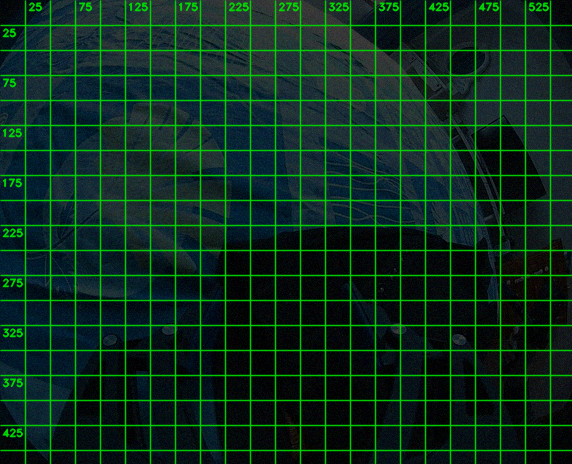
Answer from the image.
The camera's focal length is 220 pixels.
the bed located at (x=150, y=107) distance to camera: 12 cm
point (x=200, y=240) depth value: 11 cm
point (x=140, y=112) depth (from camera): 11 cm
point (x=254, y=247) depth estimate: 12 cm
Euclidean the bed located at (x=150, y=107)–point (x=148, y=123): 2 cm
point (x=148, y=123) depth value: 11 cm
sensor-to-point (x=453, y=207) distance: 40 cm
